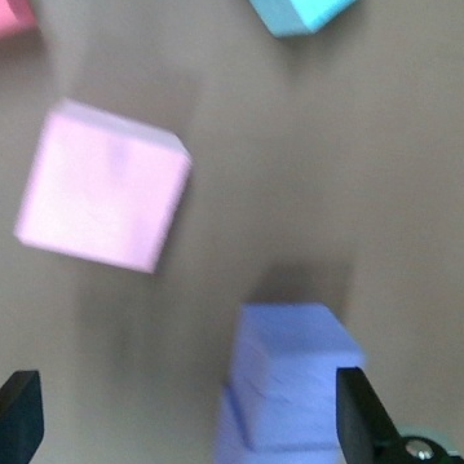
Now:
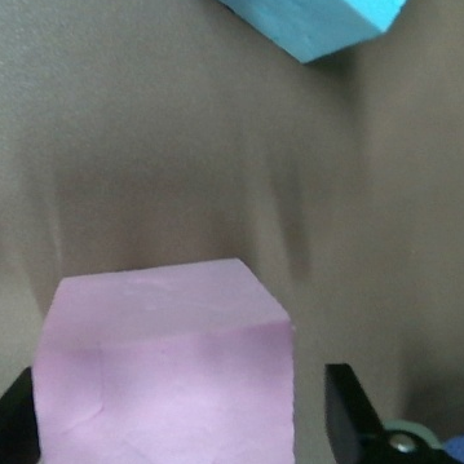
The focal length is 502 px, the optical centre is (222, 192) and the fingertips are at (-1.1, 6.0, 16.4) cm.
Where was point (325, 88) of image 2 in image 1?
[280, 55]
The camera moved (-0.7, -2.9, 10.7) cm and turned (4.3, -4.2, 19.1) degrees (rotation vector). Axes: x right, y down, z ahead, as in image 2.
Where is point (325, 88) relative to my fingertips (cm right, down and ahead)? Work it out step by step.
In image 1: (280, 55)
Lens distortion: small
With the camera's turn undone = (280, 55) rotated by (-4.3, 4.2, -19.1) degrees = (274, 76)
Parallax in x = 274 - 325 = -51 px
Pixels from centre = 274 - 222 = 52 px
Depth = (focal length · move right - pixels from centre · move ahead) / parallax = (502 · (-0.7) - 52 · 10.7) / (-51) = (-351.4 - 556.4) / (-51) = -907.8 / (-51) = 17.8 cm
Right of the camera = (x - centre x) · depth / focal length = (325 - 222) · 17.8 / 502 = 3.7 cm
Down from the camera = (y - centre y) · depth / focal length = (88 - 192) · 17.8 / 502 = -3.7 cm
Offset = (right, down, depth) - fingertips = (3.7, -3.7, 17.8) - (-1.1, 6.0, 16.4) = (4.8, -9.7, 1.4) cm
Would the fingertips close on that exact spot? no
